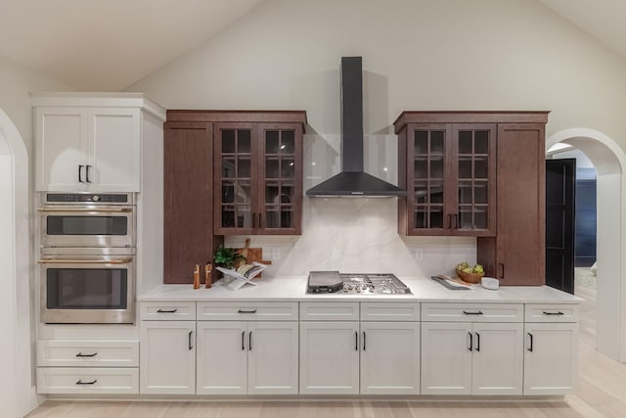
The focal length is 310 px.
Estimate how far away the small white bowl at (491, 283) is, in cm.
278.3
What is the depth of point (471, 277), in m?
2.969
